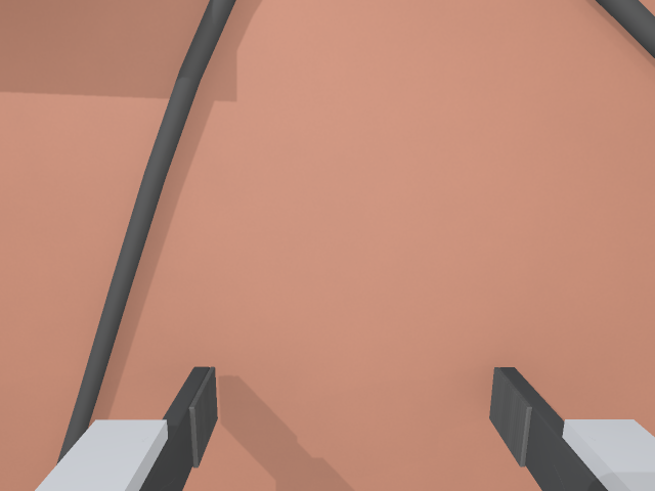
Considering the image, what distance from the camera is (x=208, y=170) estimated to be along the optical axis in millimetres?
115

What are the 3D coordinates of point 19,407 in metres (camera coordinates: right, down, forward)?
(-0.098, 0.052, 0.133)

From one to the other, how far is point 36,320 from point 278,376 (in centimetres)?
7.5

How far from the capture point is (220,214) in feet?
0.386

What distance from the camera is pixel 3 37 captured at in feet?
0.360

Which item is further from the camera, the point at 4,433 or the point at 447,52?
the point at 4,433

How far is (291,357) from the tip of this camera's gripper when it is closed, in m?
0.022

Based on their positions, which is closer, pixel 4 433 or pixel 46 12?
pixel 46 12

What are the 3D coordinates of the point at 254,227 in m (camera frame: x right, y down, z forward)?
(-0.021, -0.005, 0.118)

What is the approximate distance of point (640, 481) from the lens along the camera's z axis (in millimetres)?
73

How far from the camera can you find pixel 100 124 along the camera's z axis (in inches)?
4.47

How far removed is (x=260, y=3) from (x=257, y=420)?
0.119 meters

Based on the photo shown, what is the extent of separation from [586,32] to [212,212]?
0.354 ft

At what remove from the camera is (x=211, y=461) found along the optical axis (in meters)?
0.135

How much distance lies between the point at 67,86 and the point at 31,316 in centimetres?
6.8

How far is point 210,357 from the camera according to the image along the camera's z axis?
0.417 feet

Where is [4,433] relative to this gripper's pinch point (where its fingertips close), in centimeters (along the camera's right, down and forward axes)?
(-11.2, 1.7, 1.2)

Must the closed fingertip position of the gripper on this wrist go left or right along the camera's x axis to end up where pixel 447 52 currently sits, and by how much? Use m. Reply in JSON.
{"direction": "right", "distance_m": 0.023}

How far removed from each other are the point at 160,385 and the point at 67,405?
1.24 inches

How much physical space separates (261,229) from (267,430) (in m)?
0.064

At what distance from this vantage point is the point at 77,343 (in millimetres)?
127

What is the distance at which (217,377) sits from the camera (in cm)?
12.8

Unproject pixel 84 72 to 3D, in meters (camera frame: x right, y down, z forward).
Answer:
(-0.064, -0.046, 0.111)
